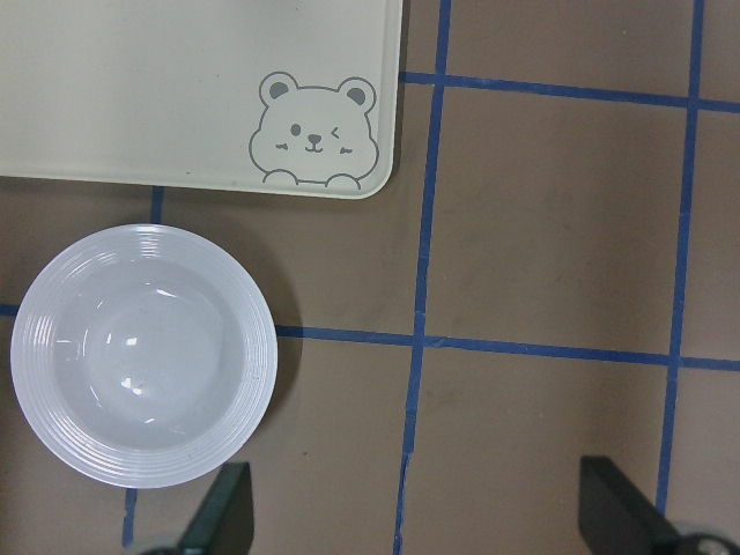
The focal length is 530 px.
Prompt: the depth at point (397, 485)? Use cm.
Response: 48.5

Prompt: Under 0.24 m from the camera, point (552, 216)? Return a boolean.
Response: false

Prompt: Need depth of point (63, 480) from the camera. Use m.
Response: 0.479

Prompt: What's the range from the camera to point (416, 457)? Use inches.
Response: 19.1

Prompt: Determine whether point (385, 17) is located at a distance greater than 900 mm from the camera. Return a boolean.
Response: false

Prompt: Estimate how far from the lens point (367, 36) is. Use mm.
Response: 483

